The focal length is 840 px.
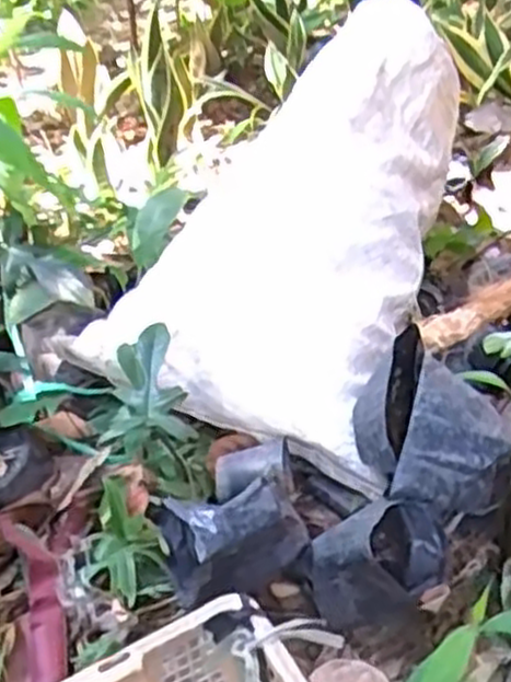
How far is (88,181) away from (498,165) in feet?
2.745

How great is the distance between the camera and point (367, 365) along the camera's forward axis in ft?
3.356

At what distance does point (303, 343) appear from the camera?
3.362 ft

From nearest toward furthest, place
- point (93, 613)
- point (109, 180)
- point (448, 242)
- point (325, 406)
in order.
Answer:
point (93, 613), point (325, 406), point (448, 242), point (109, 180)

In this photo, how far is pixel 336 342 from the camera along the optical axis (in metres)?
1.019

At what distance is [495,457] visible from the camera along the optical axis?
84.8 centimetres

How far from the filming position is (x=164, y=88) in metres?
1.652

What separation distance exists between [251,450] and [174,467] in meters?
0.091

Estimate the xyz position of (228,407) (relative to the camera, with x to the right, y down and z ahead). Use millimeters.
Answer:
(-31, 78, 996)

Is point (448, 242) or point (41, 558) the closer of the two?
point (41, 558)

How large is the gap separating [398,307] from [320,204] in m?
0.172

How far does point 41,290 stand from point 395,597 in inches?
22.47

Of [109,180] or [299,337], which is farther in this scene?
[109,180]

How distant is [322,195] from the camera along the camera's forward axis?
110.4cm

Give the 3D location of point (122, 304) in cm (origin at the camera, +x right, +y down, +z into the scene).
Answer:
(-17.6, -4.9, 112.0)

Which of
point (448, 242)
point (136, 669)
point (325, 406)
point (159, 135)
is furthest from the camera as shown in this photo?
point (159, 135)

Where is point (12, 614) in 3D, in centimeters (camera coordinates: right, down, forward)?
(-23.8, 26.8, 86.3)

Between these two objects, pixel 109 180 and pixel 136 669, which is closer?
pixel 136 669

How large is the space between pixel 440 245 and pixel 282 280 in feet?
1.192

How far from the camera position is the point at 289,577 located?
0.930m

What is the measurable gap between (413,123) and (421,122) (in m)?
0.020

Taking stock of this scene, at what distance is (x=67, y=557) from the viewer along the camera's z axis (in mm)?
902

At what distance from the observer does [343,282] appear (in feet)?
3.497
